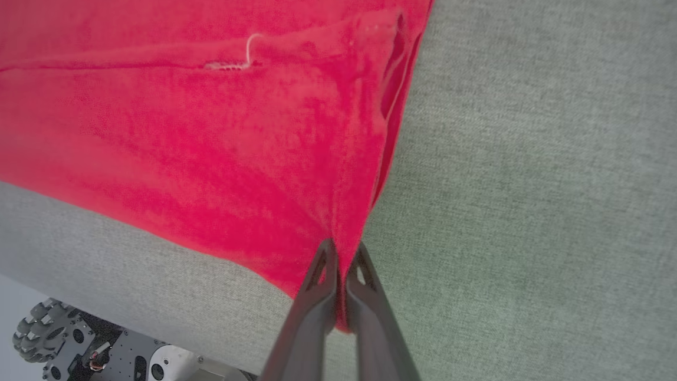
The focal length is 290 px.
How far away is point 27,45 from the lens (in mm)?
151

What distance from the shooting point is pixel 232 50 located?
0.128m

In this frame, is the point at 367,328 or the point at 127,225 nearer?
the point at 367,328

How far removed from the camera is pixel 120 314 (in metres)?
0.176

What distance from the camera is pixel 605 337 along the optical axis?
11.7 centimetres

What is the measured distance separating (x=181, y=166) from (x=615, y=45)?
188mm

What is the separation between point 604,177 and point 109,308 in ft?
0.885

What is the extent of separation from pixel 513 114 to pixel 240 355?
0.587 ft

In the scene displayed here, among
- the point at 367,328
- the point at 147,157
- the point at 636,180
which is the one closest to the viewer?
the point at 367,328

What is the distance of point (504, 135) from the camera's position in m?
0.116

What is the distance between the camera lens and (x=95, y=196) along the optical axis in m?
0.157

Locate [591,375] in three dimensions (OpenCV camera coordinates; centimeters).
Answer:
(10.9, 8.0, 11.9)

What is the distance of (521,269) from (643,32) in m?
0.102

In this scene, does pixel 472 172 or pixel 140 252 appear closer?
pixel 472 172

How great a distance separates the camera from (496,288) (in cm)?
12.3

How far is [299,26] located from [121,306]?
19.1cm

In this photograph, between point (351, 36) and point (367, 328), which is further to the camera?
point (351, 36)

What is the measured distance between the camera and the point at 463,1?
115 millimetres

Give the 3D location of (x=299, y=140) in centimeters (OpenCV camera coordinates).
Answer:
(-1.7, -2.2, 12.6)

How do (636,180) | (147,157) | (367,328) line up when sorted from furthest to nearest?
1. (147,157)
2. (636,180)
3. (367,328)

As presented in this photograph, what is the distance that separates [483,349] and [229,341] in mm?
130

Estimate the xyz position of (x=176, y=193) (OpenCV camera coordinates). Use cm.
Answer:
(-8.1, 0.1, 14.4)

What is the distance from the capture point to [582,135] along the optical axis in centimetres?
11.1
